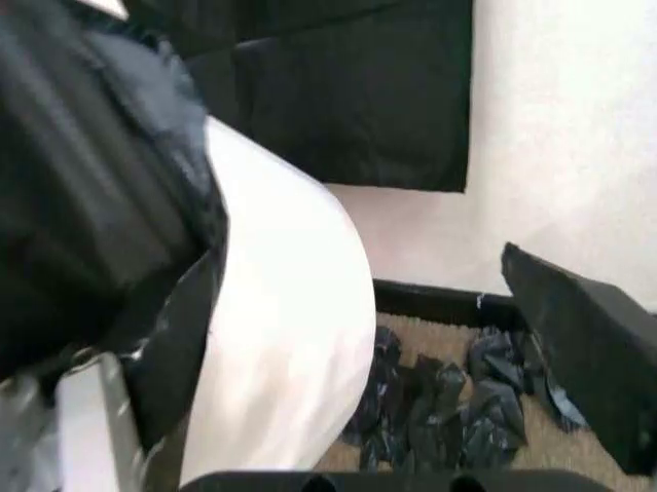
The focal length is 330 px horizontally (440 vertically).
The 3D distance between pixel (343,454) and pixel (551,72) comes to 37.5 cm.
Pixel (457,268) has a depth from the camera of 40.7 cm.
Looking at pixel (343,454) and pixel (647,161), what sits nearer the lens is pixel (647,161).
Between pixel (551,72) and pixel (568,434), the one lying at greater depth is pixel (568,434).
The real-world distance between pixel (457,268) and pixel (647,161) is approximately 18.6 cm.
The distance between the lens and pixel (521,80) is 26.5 cm.
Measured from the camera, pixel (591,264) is 33.6 cm away.
